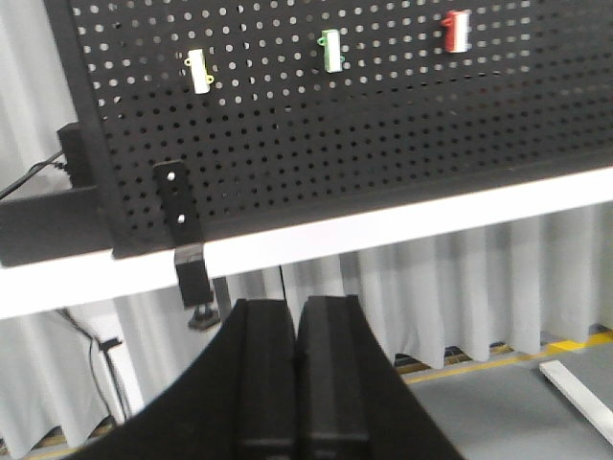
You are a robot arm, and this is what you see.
**Checking: how far is the spot at pixel (x=258, y=379) from my camera right now (mm)?**
86 mm.

**Checking: how far is the spot at pixel (x=312, y=280) from my camera right now (mm)?**
1301 mm.

**Checking: how far is the spot at pixel (x=117, y=235) from my camera right now (mm)?**
489 mm.

**Checking: how far is the spot at pixel (x=78, y=356) from my camera right now (mm)?**
1317 mm.

**Checking: how far is the spot at pixel (x=477, y=115) from my camera right now (mm)?**
503 mm.

**Checking: how far is the spot at pixel (x=261, y=169) from my camera right now (mm)?**
488 mm.

**At what distance from the camera does the spot at pixel (x=424, y=341) appear (mm)?**
1429 mm.

**what's the real distance the spot at pixel (x=477, y=115) to the spot at pixel (x=258, y=379)
In mm, please.**
480 mm.

